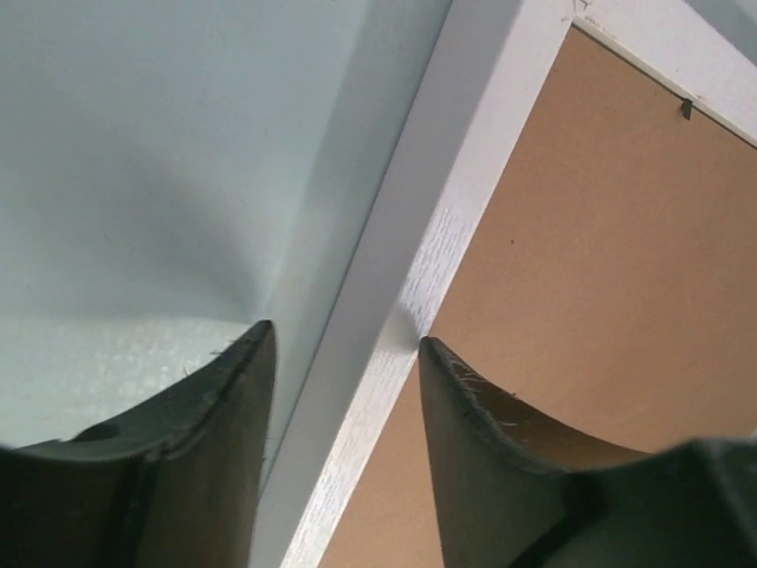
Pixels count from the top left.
Q1. Is the board at (653, 260) positioned to the left or right of the gripper in this frame?
A1. right

Q2. Distance the end effector must still advance to come level with the board at (653, 260) (cm)?
A2. 6.7

